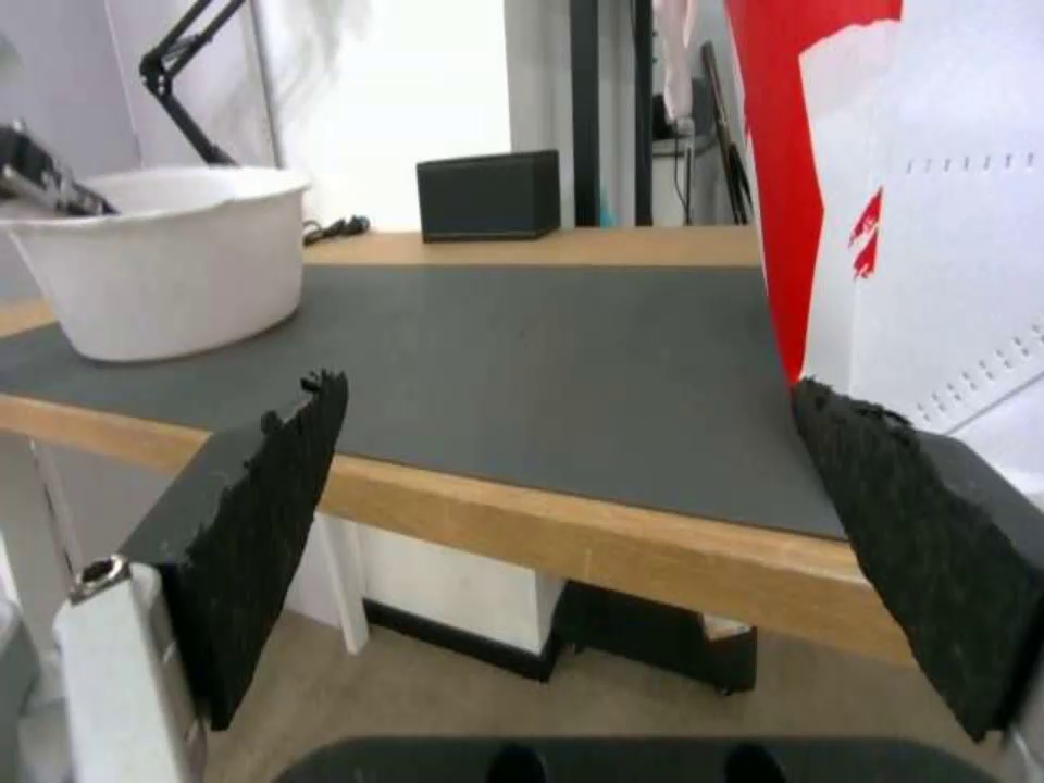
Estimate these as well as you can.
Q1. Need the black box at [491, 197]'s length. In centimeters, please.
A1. 22.3

